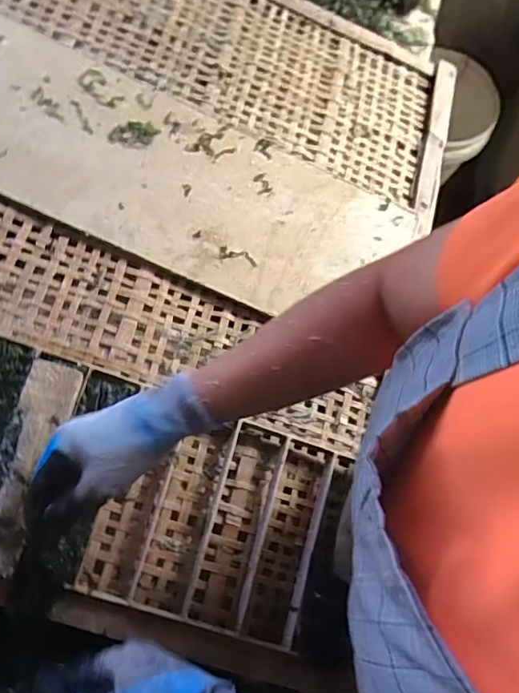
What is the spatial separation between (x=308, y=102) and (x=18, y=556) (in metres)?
0.76

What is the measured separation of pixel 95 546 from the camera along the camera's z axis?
1.583 ft

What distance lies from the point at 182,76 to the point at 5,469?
592 mm

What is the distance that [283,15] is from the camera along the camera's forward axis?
898mm

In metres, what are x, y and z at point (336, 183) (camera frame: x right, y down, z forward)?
(0.096, -0.210, 0.764)

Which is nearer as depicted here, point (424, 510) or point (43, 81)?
point (424, 510)

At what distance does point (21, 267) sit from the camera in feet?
1.88

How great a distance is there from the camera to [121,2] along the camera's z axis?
77.2 cm

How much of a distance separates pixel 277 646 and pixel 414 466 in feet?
1.17

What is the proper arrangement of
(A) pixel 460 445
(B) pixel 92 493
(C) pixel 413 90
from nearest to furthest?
1. (A) pixel 460 445
2. (B) pixel 92 493
3. (C) pixel 413 90

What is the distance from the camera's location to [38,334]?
1.783ft

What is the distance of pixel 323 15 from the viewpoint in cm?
94.8

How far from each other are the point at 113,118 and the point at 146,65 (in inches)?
4.35

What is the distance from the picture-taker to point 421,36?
1067mm

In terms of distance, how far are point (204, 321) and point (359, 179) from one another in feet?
1.13

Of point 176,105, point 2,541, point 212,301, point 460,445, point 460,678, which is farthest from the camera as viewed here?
point 176,105

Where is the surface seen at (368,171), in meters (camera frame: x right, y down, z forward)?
(0.150, -0.244, 0.833)

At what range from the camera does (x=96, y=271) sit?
0.60 m

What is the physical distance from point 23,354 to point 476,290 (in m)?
0.43

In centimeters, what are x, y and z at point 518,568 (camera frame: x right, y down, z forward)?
(10.2, 9.1, 20.5)

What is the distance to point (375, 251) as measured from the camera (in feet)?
2.38

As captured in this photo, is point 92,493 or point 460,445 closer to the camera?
point 460,445

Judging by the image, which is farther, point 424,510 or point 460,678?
point 424,510
